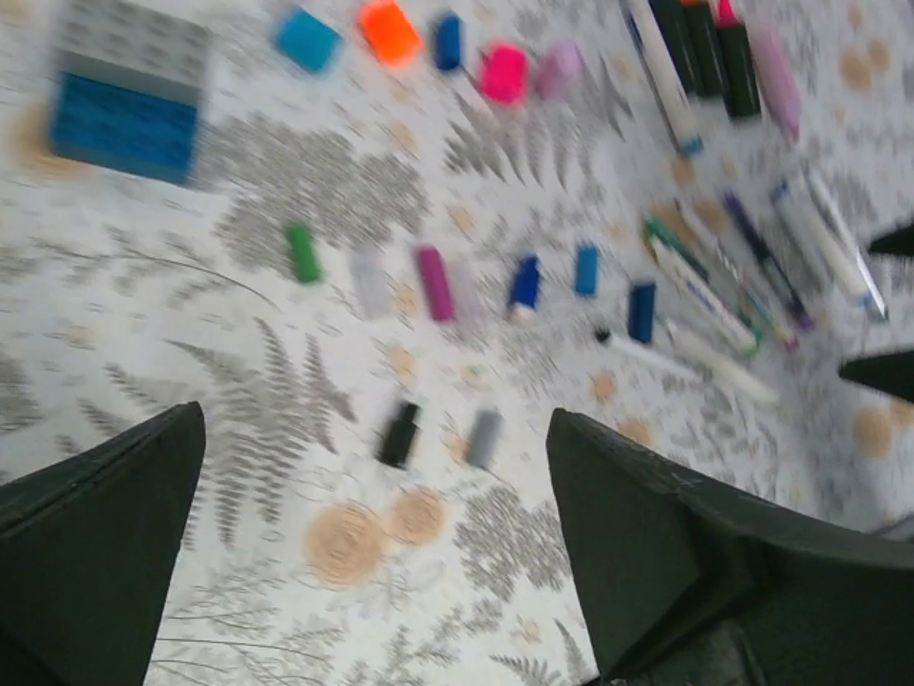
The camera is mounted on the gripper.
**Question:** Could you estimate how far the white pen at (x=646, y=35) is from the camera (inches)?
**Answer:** 16.5 in

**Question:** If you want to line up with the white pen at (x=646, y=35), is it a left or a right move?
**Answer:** right

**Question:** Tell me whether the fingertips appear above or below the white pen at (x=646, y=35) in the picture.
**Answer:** below

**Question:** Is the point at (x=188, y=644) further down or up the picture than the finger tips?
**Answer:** down

